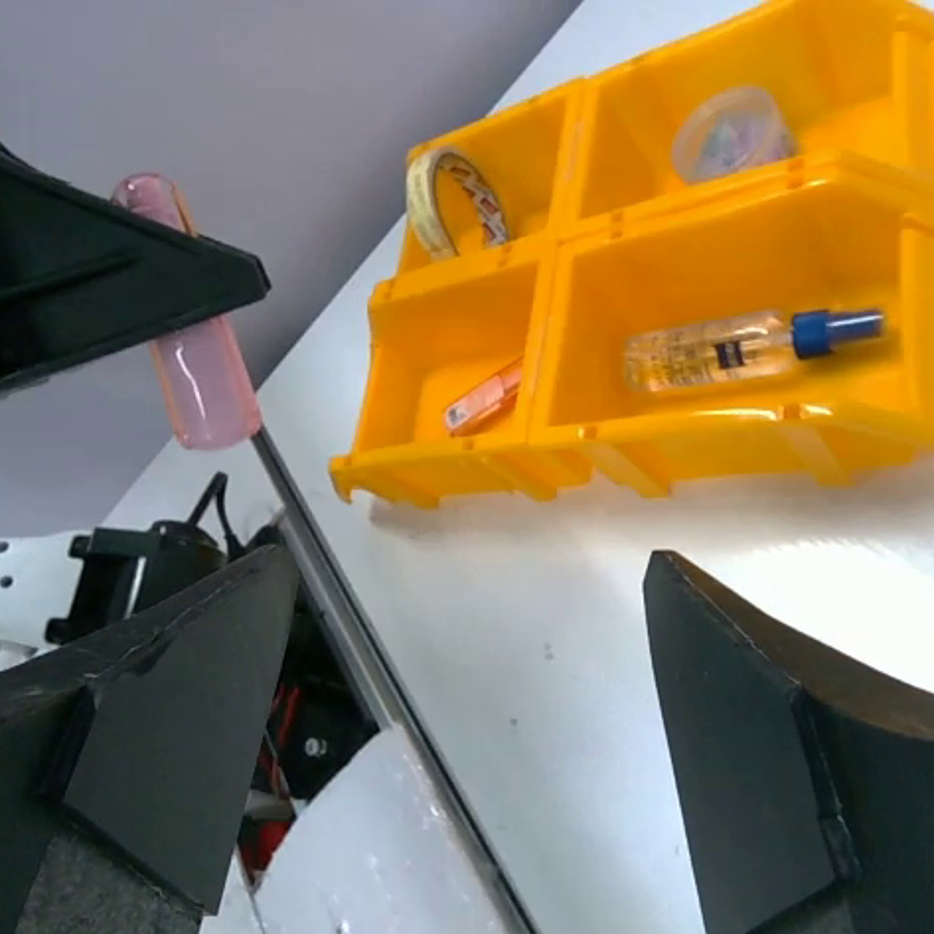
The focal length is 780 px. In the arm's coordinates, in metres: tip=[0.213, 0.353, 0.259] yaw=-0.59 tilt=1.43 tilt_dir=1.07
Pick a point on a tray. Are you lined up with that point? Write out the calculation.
Tray: pixel (735, 451)
Where the gripper would land if it went straight down: (820, 756)
Offset right in the image ~ 0.001 m
Offset up in the image ~ 0.122 m
Image right, in the arm's axes = (cos(yaw), sin(yaw)) = (cos(-0.59), sin(-0.59)) = (0.831, -0.556)
Image up, in the arm's axes = (-sin(yaw), cos(yaw)) = (0.556, 0.831)
Move = offset right * image right + offset up * image up = 0.001 * (0.831, -0.556) + 0.122 * (0.556, 0.831) = (0.069, 0.101) m
New position = tip + move = (0.213, 0.353) + (0.069, 0.101) = (0.282, 0.454) m
Length of the move = sqrt(0.069**2 + 0.101**2) = 0.122 m
Lined up (within 0.02 m)? 0.122 >= 0.02, so no
